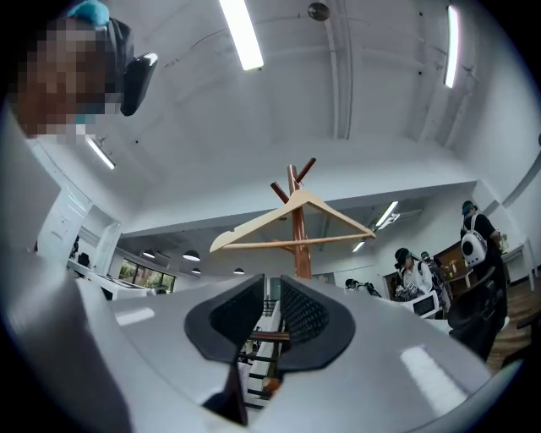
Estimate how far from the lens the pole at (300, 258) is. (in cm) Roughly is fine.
25
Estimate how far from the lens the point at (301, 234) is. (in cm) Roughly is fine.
28
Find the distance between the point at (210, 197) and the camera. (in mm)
1702
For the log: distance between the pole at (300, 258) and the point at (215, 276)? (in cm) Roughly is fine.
677
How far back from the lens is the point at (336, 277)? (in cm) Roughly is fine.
503
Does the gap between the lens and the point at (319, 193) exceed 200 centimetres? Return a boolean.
false
